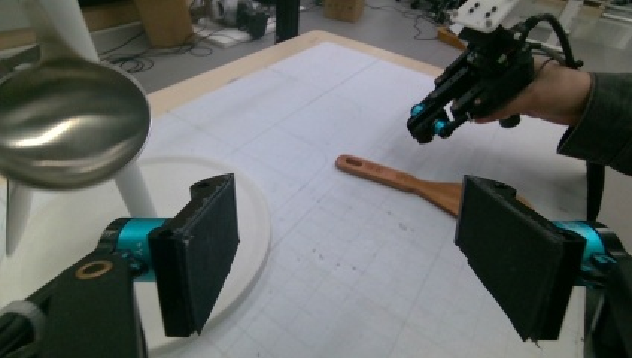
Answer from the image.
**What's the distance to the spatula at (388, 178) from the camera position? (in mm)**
364

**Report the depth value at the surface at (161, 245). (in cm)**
6.6

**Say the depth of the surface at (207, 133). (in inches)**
16.1

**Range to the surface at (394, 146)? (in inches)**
16.7

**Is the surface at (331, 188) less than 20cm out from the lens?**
No.

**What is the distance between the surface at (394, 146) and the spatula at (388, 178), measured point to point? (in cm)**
7.6

